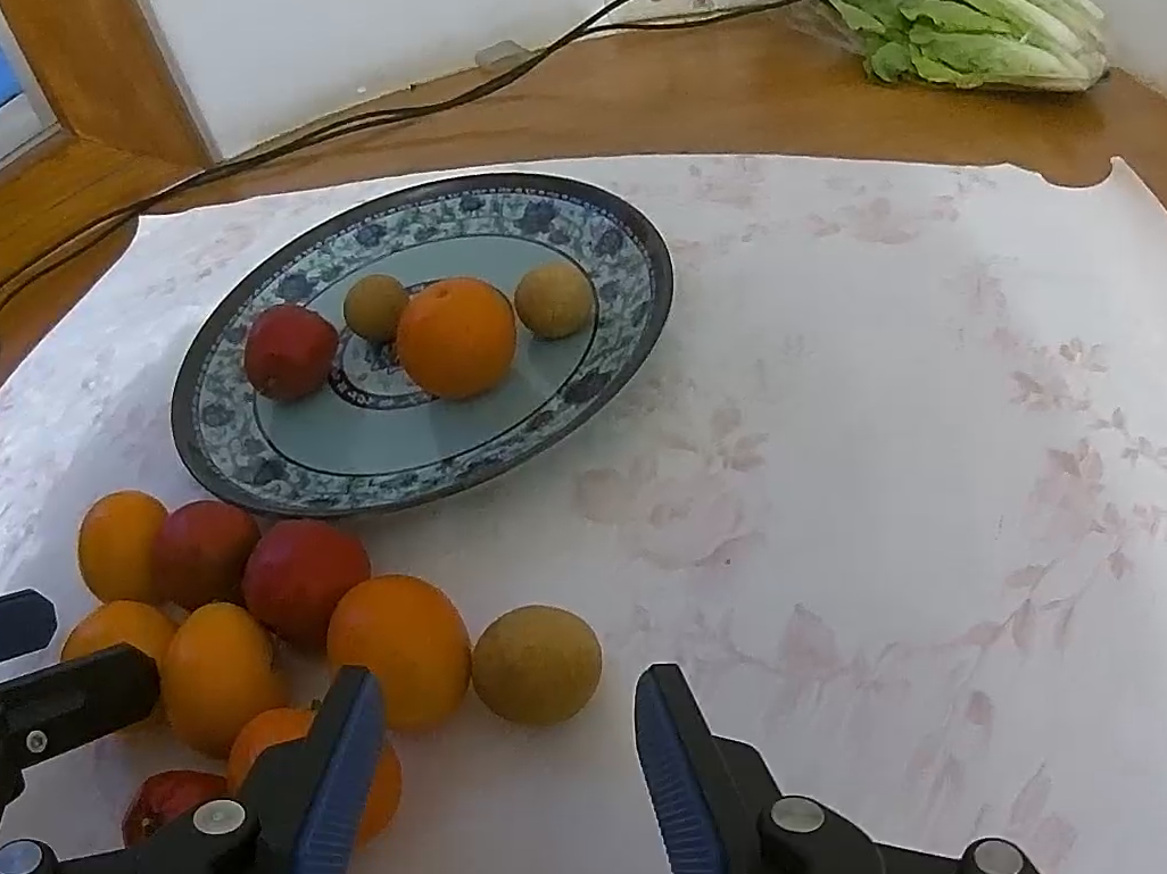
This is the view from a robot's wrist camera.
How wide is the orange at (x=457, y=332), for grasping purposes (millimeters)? 35 millimeters
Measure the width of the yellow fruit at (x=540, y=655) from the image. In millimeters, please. 26 millimeters
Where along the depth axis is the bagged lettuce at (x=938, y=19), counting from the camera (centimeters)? 30 centimeters
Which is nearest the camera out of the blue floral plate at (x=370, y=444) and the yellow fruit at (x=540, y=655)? the yellow fruit
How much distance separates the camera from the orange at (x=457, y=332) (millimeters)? 190 millimeters
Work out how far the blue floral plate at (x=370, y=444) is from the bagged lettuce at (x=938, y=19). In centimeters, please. 43 centimeters
